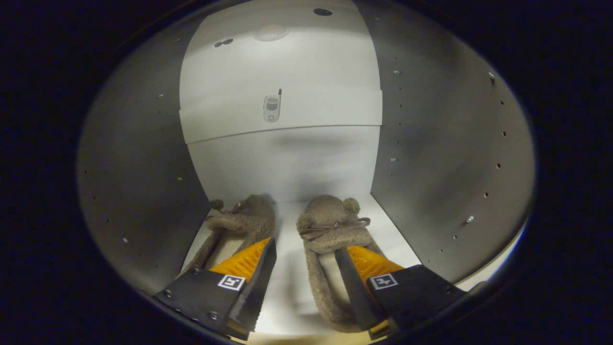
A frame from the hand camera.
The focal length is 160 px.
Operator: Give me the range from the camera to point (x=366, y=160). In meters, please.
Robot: 0.276m, roughly.
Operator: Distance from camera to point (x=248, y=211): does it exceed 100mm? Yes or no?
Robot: Yes.
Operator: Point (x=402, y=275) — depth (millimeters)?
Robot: It's roughly 62mm from the lens.
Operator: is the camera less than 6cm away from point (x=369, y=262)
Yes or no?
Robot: No.
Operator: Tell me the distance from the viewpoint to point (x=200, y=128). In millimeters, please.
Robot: 201mm from the camera.
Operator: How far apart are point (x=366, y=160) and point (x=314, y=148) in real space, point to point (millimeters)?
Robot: Close to 101mm.
